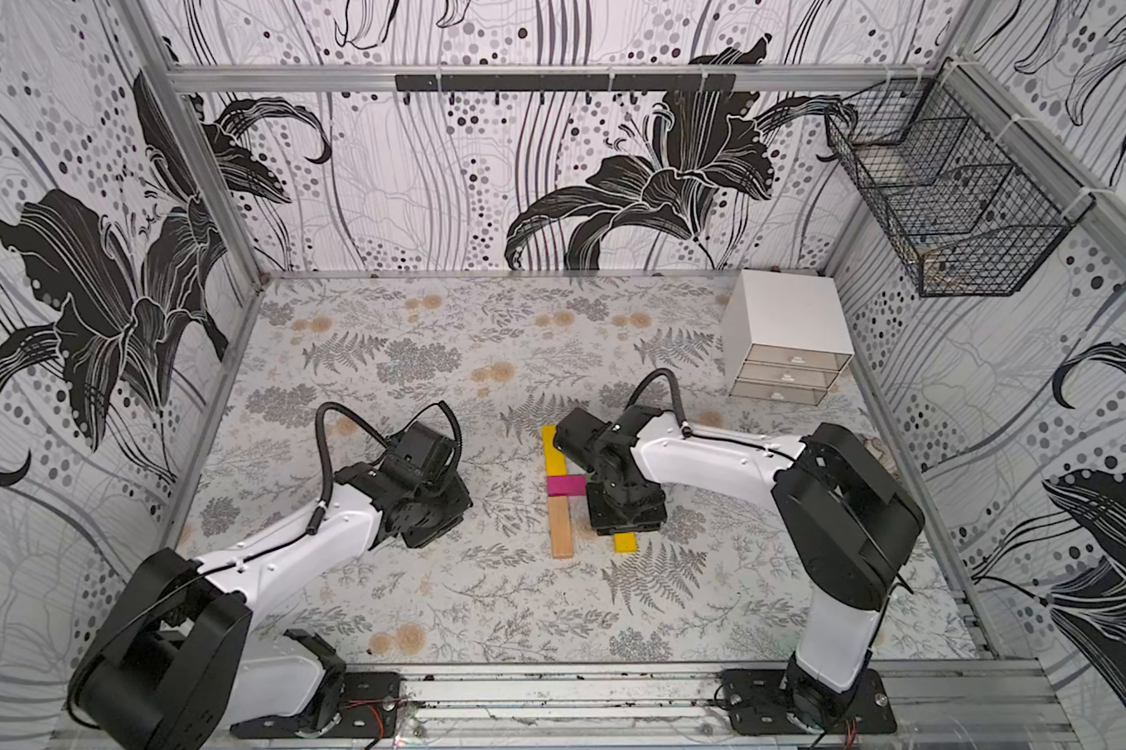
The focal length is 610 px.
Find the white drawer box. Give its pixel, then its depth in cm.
(790, 346), 92.2 cm
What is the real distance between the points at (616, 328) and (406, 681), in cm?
67.5
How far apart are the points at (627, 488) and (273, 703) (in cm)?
43.1
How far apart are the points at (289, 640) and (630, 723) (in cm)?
42.2
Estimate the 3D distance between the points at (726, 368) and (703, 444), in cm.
53.1
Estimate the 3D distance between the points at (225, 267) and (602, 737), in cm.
101.1
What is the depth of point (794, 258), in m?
1.256
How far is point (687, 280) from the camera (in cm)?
123.2
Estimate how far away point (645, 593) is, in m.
0.842
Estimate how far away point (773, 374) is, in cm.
99.0
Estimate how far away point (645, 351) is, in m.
1.112
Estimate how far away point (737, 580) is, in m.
0.852
